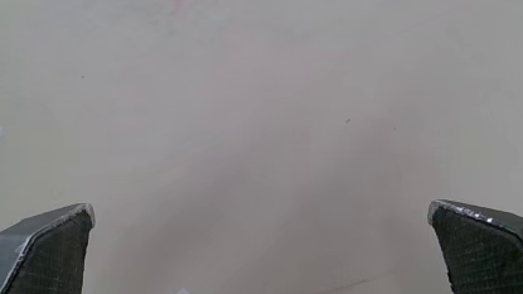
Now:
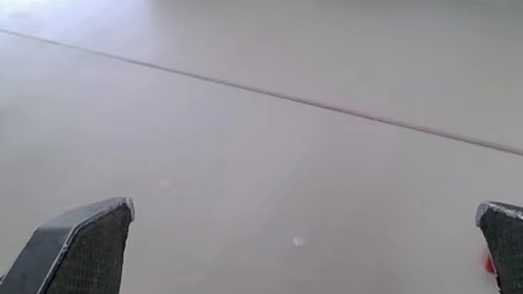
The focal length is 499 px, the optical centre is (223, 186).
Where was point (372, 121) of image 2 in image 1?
out of view
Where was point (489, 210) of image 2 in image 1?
on the gripper
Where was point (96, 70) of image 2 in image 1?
out of view
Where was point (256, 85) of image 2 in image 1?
out of view
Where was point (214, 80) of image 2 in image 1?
out of view
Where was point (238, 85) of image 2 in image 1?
out of view
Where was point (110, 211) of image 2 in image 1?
on the gripper
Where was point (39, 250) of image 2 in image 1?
on the gripper
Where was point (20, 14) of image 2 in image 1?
out of view
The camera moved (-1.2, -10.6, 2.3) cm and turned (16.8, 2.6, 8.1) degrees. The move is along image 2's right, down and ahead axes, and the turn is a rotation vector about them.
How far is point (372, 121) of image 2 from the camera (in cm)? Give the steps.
In image 1: out of view, so can't triangulate
Estimated depth ≈ 28.8 cm
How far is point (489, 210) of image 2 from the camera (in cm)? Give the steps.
In image 1: it moves with the camera, so can't triangulate
Estimated depth ≈ 9.7 cm
